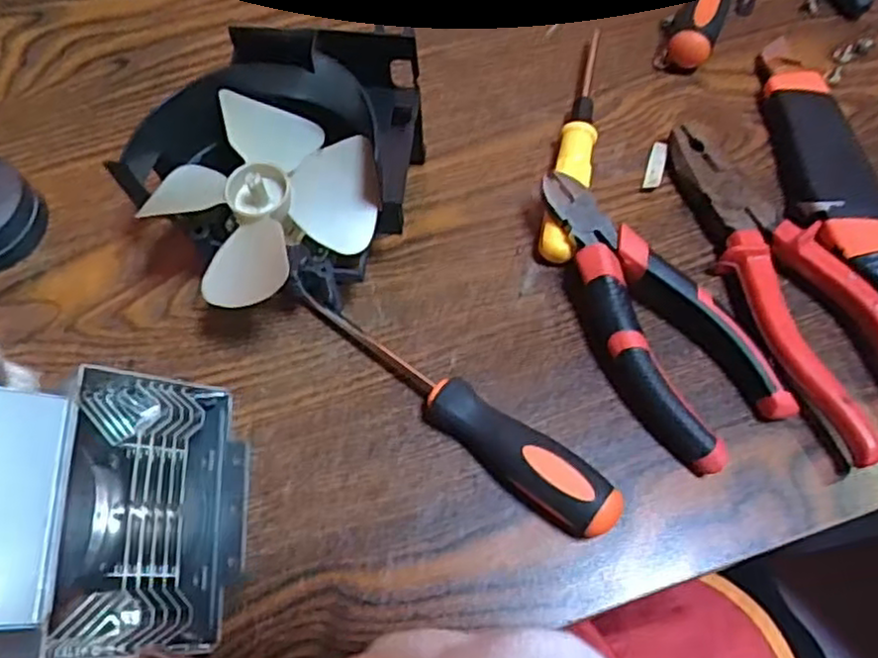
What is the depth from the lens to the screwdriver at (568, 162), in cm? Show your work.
Edges: (599, 31), (552, 264)
Physical size across the line of sight ≈ 13.3 cm
Size in pixels = √((599 − 552)² + (264 − 31)²) = 238 px
Focal length ≈ 720 px
Distance = focal length × physical size / size in pixels = 720 × 13.3 / 238 = 40.2 cm
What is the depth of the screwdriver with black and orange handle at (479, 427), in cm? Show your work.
Edges: (294, 287), (613, 526)
Physical size across the line of sight ≈ 18.3 cm
Size in pixels = √((613 − 294)² + (526 − 287)²) = 399 px
Distance = focal length × physical size / size in pixels = 720 × 18.3 / 399 = 33.0 cm
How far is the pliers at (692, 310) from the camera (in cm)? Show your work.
Edges: (554, 172), (761, 419)
Physical size across the line of sight ≈ 15.6 cm
Size in pixels = √((761 − 554)² + (419 − 172)²) = 322 px
Distance = focal length × physical size / size in pixels = 720 × 15.6 / 322 = 34.9 cm
